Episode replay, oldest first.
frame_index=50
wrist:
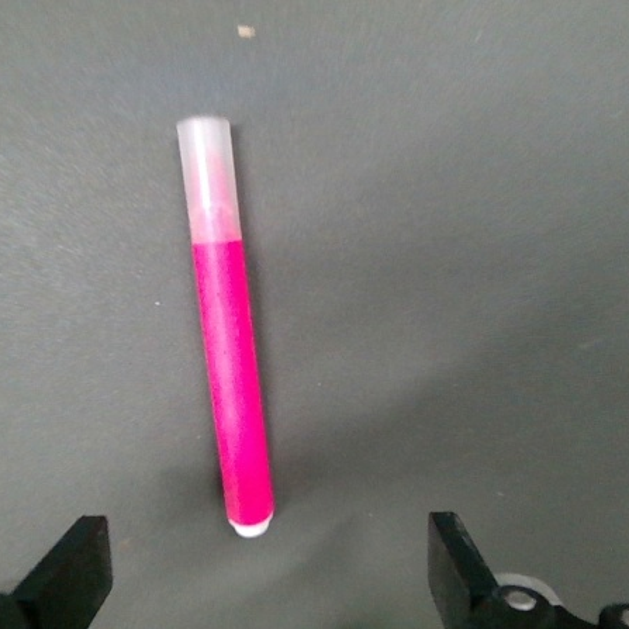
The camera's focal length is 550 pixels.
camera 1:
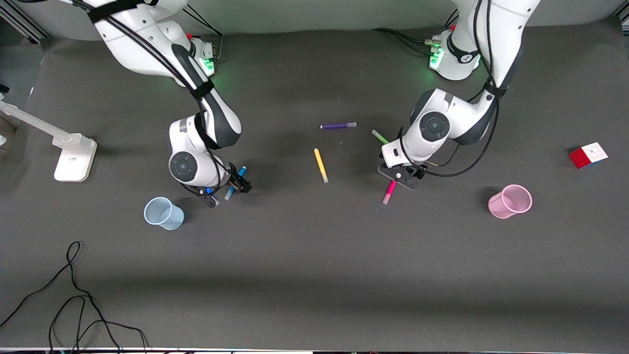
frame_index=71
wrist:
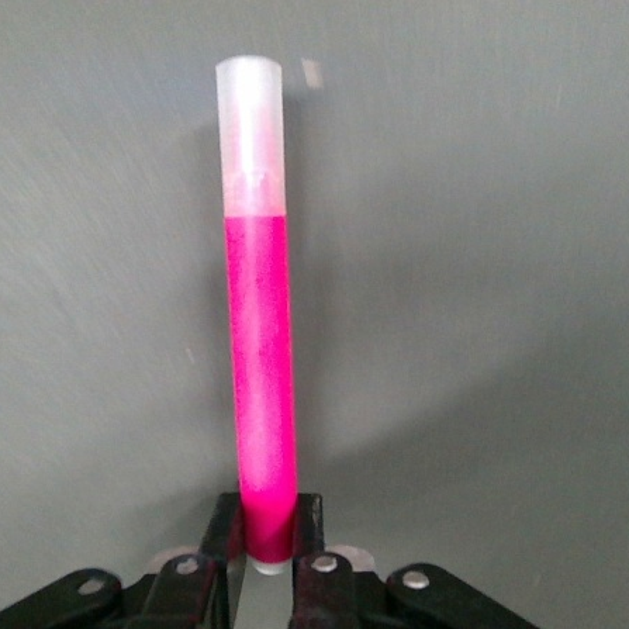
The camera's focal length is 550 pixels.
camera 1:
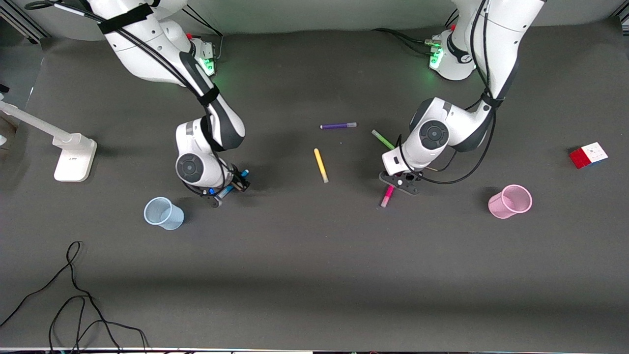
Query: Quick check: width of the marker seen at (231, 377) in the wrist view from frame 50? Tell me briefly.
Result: 16 mm wide.
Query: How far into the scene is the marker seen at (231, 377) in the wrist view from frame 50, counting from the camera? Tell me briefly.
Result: Roughly 171 mm from the viewpoint.
